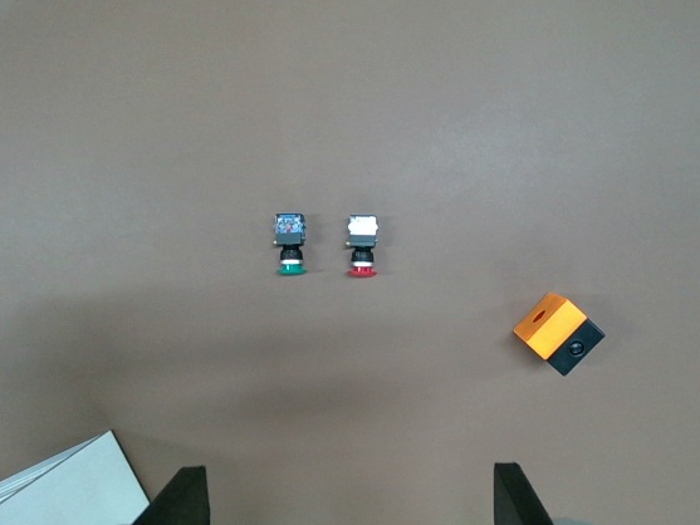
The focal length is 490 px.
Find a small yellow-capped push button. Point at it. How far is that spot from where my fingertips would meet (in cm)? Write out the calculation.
Where the fingertips would meet: pixel (351, 472), depth ≈ 16.4 cm
Small yellow-capped push button: pixel (554, 328), depth ≈ 58.2 cm
Forward = object depth - fingertip depth = 58.2 - 16.4 = 41.8 cm
Right of the fingertips ≈ 21.6 cm
Down from the fingertips ≈ -2.1 cm
Distance = √(forward² + right² + down²) = √(41.8² + 21.6² + (-2.1)²) = 47.1 cm
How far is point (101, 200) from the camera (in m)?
0.66
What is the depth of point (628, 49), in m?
0.60
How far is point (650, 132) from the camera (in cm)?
61.8
